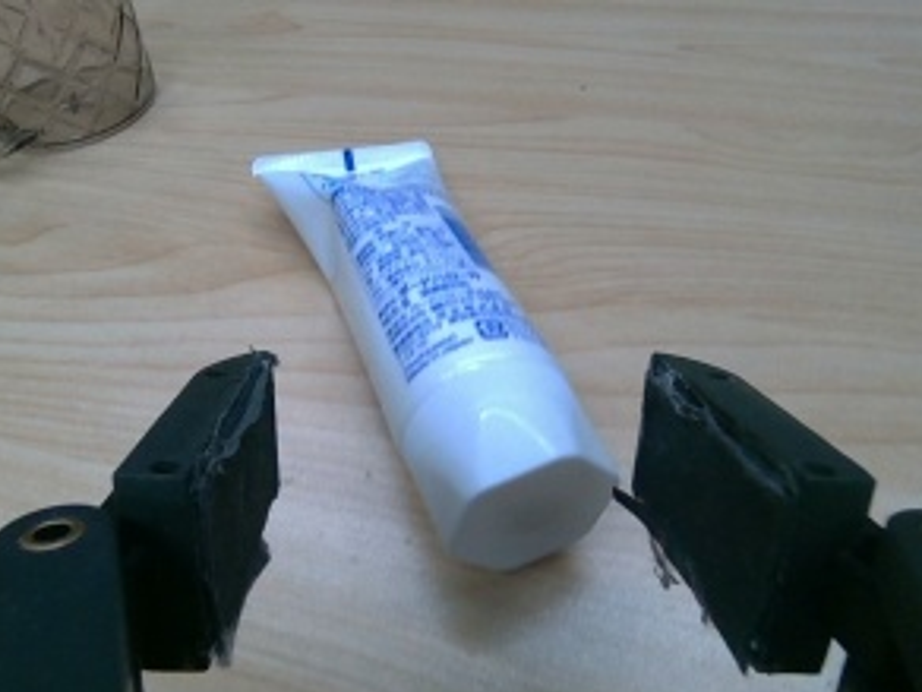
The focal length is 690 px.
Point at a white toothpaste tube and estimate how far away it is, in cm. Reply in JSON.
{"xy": [513, 469], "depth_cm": 12.2}
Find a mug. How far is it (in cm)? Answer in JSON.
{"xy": [42, 55], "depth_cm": 24.5}
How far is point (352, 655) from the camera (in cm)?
14.2
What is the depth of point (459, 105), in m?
0.271
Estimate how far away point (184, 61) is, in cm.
31.4
